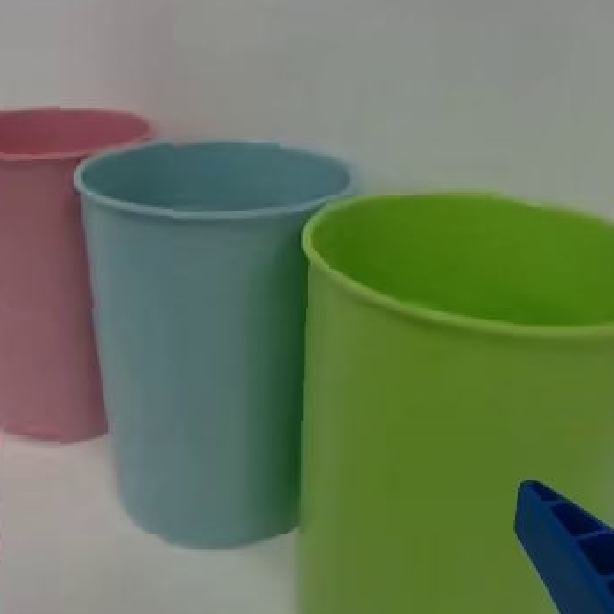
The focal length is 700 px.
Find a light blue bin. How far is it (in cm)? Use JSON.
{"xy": [200, 282], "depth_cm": 35.1}
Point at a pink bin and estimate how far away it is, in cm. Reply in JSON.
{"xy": [9, 204], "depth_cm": 43.9}
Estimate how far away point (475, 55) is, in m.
0.38
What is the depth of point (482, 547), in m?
0.28
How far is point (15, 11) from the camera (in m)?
0.61
